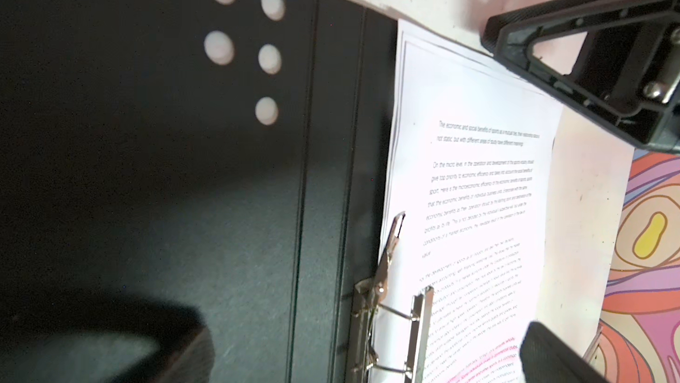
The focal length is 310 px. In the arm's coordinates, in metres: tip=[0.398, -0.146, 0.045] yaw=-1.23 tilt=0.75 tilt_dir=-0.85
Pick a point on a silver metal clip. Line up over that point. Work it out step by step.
Silver metal clip: at (362, 361)
Spot straight below the gripper: (300, 298)
Gap right in the image: about 0.026 m
Gap up in the image: about -0.039 m
Image right, in the arm's axes = (cos(yaw), sin(yaw)) = (cos(-1.23), sin(-1.23)) = (0.334, -0.942)
Image up, in the arm's axes = (-sin(yaw), cos(yaw)) = (0.942, 0.334)
Move = gap right * image right + gap up * image up = 0.026 * (0.334, -0.942) + (-0.039) * (0.942, 0.334) = (-0.028, -0.038) m
Target = tip + move = (0.398, -0.146) + (-0.028, -0.038) = (0.370, -0.184) m
Distance to move = sqrt((-0.028)^2 + (-0.038)^2) = 0.047 m
Already lined up (within 0.02 m)? 0.047 >= 0.02, so no
